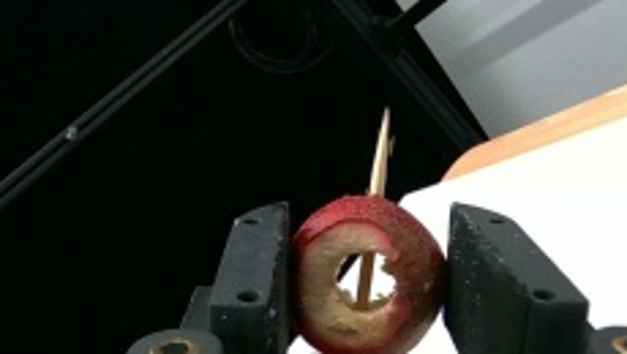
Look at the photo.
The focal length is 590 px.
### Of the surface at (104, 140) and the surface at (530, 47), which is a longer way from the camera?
surface at (530, 47)

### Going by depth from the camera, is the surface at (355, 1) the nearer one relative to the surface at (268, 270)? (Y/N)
N.

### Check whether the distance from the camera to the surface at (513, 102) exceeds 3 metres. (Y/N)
N.

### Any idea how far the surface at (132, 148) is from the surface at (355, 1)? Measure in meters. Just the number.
0.73

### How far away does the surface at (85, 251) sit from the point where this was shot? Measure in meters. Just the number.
1.37

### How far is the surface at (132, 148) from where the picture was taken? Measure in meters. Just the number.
1.46

